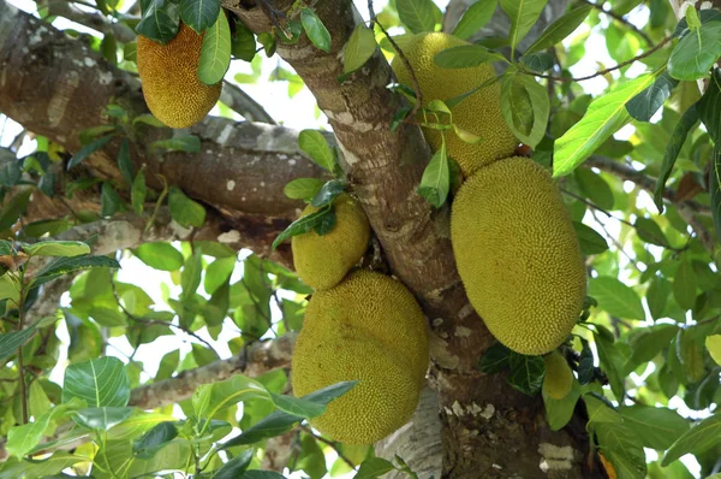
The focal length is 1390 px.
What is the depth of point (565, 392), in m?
3.013
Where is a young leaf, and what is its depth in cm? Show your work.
Location: (674, 152)
Edges: (656, 206), (692, 105)
Size in the image = √((692 − 656)² + (206 − 105)²) = 107 px
Actual size ≈ 17.8 cm
Distance from the camera = focal length × actual size / size in the image = 1390 × 17.8 / 107 = 231.2 cm
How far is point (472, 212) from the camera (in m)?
2.812
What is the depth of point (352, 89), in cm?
263.5
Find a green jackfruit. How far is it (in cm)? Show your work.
Location: (518, 255)
Edges: (494, 164), (544, 352)
Size in the image = √((544 − 494)² + (352 − 164)²) = 195 px
Actual size ≈ 38.0 cm
Distance from the camera = focal length × actual size / size in the image = 1390 × 38.0 / 195 = 270.9 cm
